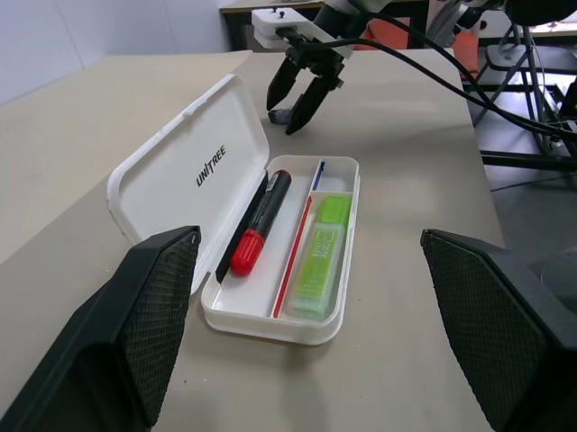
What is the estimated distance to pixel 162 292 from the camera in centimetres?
7.4

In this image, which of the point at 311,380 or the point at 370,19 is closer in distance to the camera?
the point at 311,380

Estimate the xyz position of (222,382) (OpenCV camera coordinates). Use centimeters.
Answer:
(-3.7, 9.4, 20.1)

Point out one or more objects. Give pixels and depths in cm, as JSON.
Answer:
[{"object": "slim red-and-black marker", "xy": [261, 222], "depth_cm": 28.0}]

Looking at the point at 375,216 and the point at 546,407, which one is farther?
the point at 375,216

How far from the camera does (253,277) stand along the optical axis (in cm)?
25.4

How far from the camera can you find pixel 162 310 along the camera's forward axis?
0.073 m

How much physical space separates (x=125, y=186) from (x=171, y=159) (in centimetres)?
4.2

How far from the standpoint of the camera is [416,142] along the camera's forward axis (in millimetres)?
390

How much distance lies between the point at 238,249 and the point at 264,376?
9.1 centimetres

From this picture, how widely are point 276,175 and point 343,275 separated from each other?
0.441ft

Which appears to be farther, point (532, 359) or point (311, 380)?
point (311, 380)

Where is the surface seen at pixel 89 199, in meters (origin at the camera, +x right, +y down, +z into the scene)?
(-0.198, -0.018, 0.354)

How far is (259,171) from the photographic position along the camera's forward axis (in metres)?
0.333

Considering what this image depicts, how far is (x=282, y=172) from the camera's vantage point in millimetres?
336

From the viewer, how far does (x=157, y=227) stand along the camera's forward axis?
0.211m

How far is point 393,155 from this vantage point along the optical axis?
1.219ft

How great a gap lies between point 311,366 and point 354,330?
0.035 metres
